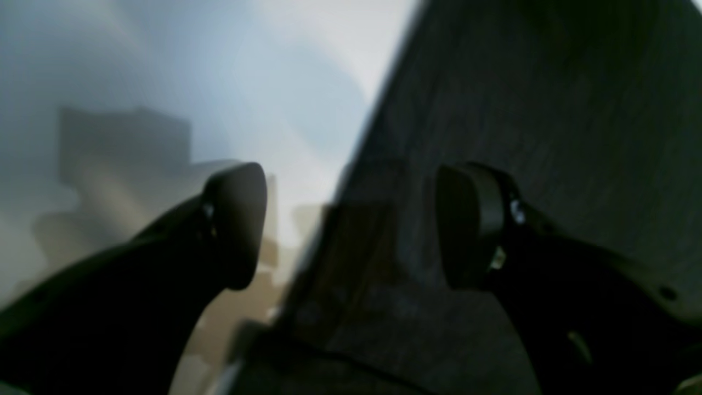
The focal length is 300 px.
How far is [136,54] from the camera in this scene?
0.392 feet

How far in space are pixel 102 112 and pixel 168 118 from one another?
0.026 meters

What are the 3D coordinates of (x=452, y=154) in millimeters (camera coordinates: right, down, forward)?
(42, -20, 132)

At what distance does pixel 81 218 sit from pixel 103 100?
0.051 meters

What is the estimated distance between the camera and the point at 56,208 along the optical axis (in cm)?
12.4

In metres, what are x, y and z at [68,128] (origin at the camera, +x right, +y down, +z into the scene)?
(-0.119, -0.030, 0.121)

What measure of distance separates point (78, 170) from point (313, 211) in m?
0.100

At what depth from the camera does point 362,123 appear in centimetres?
13.5

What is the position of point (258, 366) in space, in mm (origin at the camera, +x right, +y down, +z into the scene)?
(-50, 84, 151)

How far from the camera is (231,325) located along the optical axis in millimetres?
146

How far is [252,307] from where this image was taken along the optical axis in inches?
5.73

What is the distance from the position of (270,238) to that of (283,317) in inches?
1.64

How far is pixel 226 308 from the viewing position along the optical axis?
14.4 centimetres

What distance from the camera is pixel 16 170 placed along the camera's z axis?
12.0 centimetres

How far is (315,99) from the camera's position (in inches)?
5.11

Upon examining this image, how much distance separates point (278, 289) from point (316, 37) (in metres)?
0.116

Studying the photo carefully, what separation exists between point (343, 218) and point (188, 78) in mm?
89

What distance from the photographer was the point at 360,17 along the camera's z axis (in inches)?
4.97
